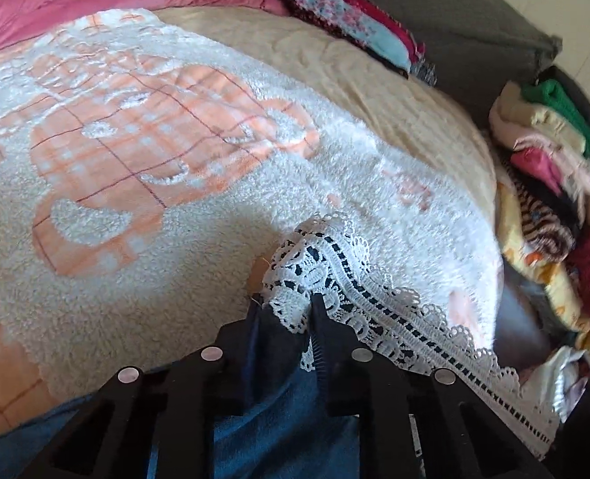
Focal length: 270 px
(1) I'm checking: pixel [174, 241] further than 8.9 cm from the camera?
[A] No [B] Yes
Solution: B
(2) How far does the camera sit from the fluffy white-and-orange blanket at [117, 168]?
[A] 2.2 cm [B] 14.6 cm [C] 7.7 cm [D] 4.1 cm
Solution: B
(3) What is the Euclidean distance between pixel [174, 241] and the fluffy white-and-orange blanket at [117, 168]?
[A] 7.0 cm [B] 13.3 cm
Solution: A
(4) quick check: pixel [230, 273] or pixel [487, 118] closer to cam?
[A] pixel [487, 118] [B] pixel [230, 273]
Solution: B
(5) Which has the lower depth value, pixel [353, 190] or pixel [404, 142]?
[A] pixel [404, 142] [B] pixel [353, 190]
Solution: B
